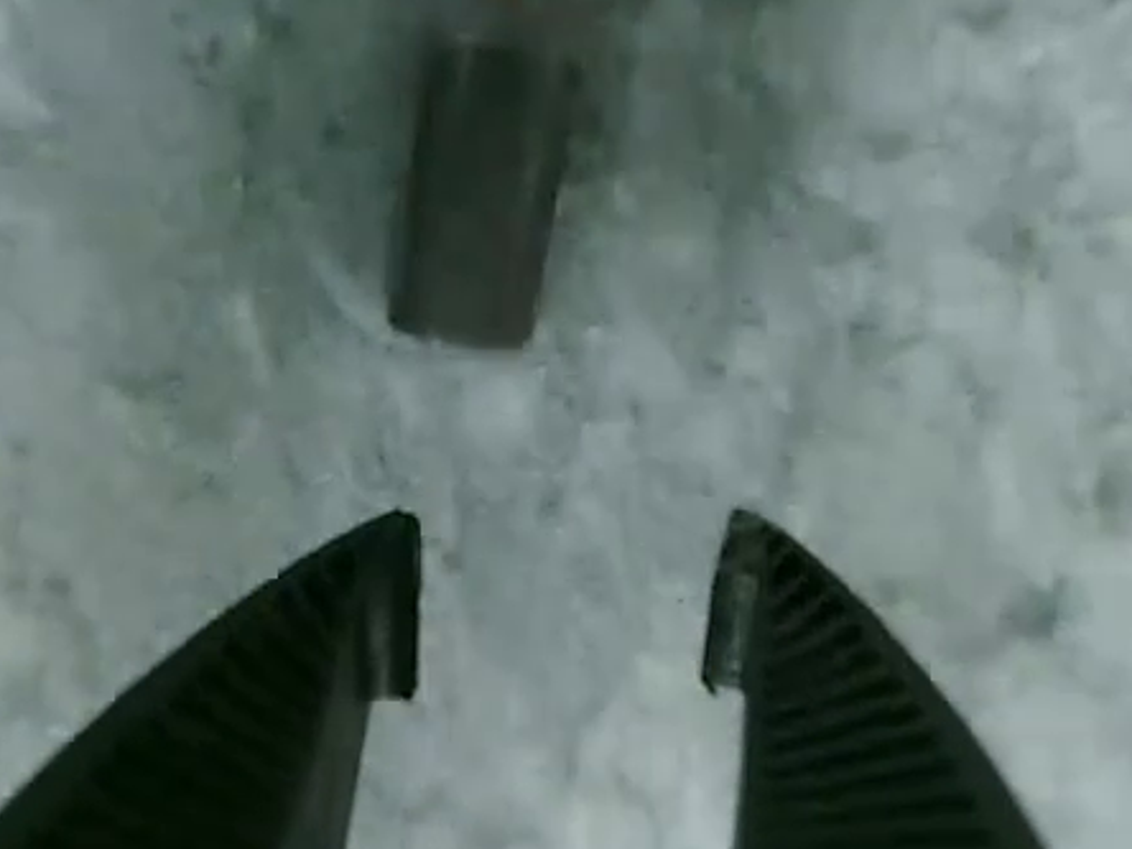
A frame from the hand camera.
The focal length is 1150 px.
### Please, the length of the black sleeve? Use centimetres.
3.5 cm.

### Not the length, the width: how wide is the black sleeve? Use centimetres.
1.8 cm.

